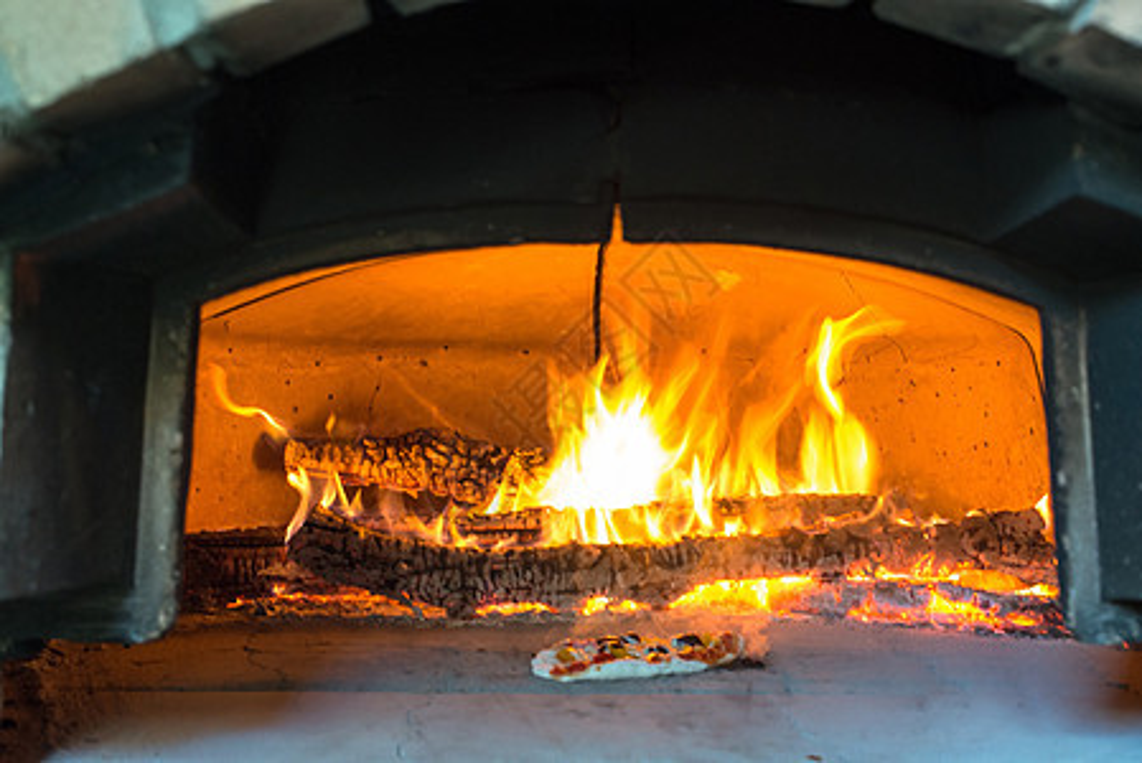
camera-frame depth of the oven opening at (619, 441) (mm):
1222
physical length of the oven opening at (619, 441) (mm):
834
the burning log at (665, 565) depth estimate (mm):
1086
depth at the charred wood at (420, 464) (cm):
121.7
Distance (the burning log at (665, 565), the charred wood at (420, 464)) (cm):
27.6
